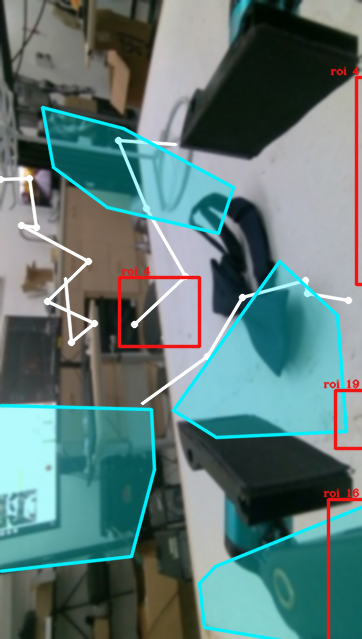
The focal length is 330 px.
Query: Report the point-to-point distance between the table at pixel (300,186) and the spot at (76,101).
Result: around 420.1 centimeters
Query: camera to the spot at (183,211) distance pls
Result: around 41.1 centimeters
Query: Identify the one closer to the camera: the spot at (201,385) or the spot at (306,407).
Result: the spot at (306,407)
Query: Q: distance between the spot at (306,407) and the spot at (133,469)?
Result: around 268.1 centimeters
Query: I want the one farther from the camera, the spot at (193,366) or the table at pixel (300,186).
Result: the spot at (193,366)
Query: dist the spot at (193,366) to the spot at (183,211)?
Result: around 19.4 centimeters
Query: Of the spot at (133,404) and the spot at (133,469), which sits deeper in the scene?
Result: the spot at (133,469)
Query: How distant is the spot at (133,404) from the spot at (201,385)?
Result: around 167.3 centimeters
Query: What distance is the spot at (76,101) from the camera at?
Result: around 352.1 centimeters
